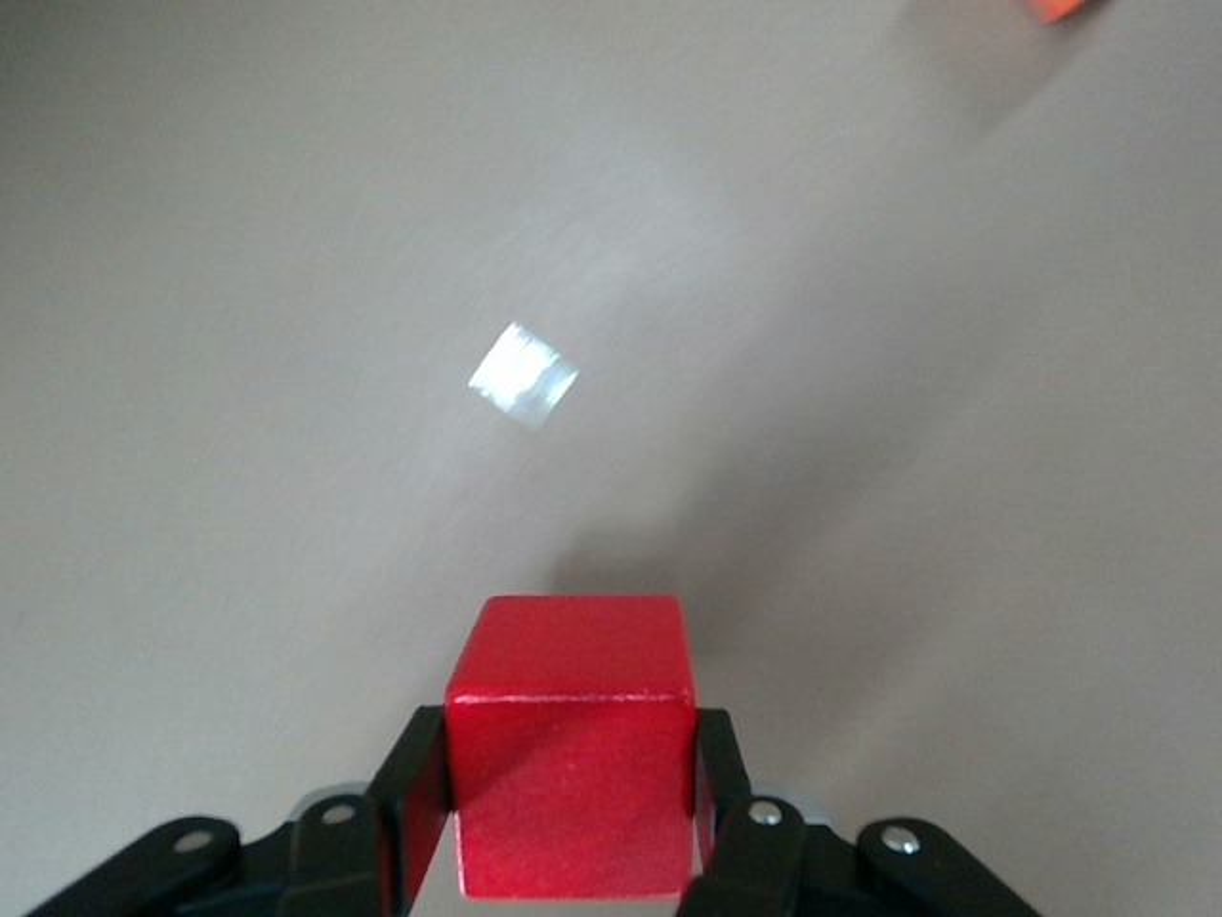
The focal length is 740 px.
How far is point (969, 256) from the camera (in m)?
0.264
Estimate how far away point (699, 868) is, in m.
0.182
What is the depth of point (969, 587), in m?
0.274
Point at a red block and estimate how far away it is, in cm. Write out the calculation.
Location: (569, 696)
Edges: (449, 746), (692, 746)
Apparent size = 692 - 449 = 243 px
Physical size ≈ 4.7 cm
Distance = focal length · physical size / apparent size = 740 · 4.7 / 243 = 14.3 cm
